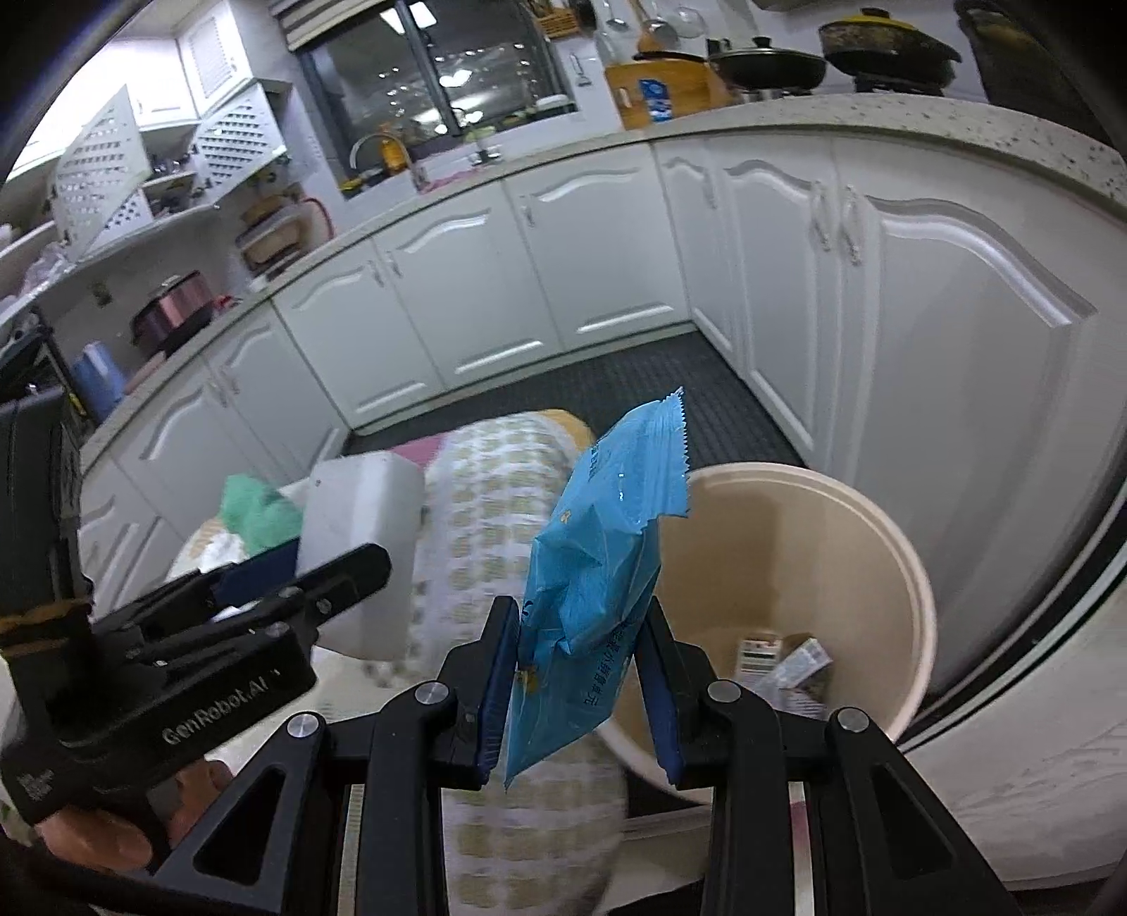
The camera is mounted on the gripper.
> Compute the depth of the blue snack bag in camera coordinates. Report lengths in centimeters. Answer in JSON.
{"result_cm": 9.1}
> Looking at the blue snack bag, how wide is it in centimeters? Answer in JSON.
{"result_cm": 3.1}
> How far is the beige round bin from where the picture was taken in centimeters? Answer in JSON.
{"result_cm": 37.2}
